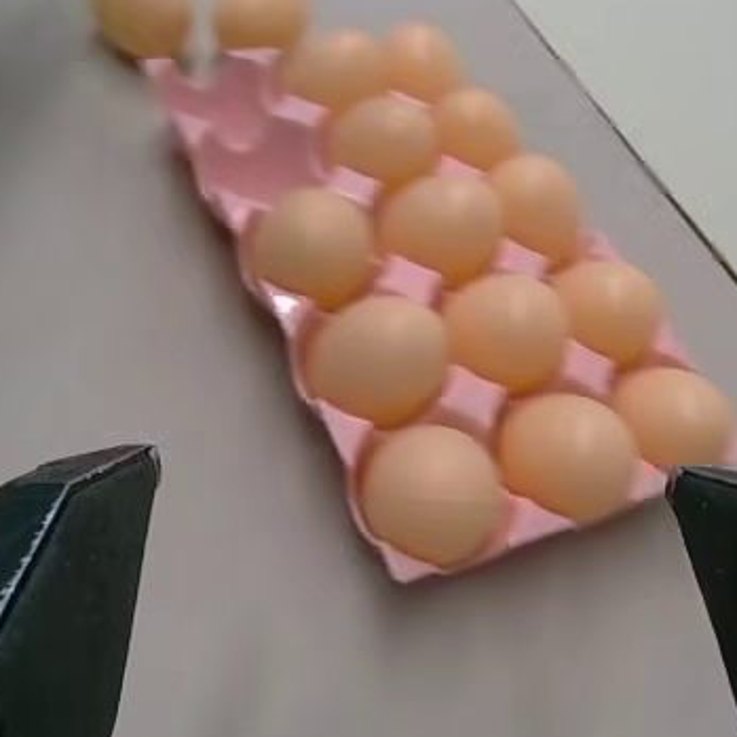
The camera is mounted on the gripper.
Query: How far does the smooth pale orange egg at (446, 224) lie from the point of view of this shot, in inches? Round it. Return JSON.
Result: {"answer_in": 11}
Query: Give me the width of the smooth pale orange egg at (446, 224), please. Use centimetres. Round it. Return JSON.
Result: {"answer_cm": 4}
